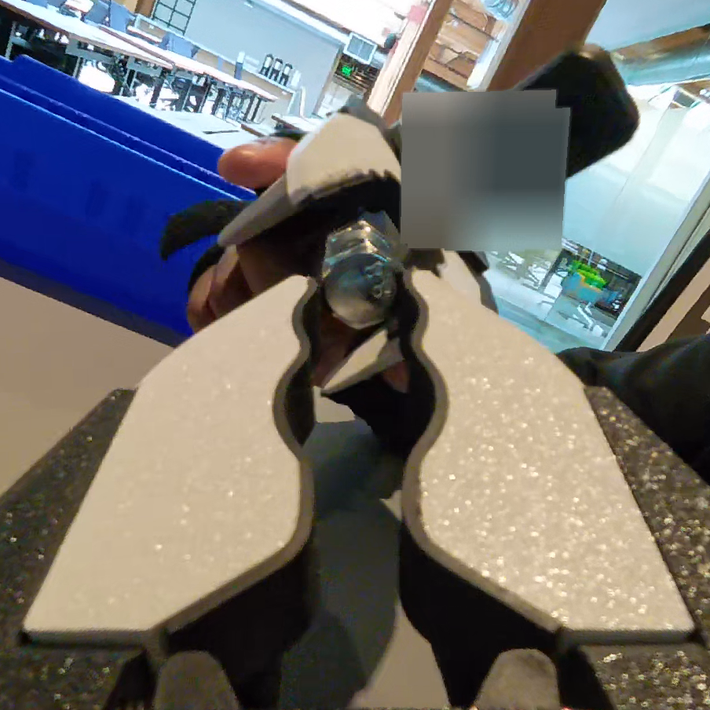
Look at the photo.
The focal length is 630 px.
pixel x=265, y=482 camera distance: 81 millimeters.
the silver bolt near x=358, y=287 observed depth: 132 millimeters.
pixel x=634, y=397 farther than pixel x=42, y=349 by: 108 millimeters.
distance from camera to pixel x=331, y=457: 370 millimeters.
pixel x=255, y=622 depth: 70 millimeters.
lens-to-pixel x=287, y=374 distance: 99 millimeters.
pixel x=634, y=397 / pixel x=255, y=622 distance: 427 millimeters.
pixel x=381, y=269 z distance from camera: 130 millimeters.
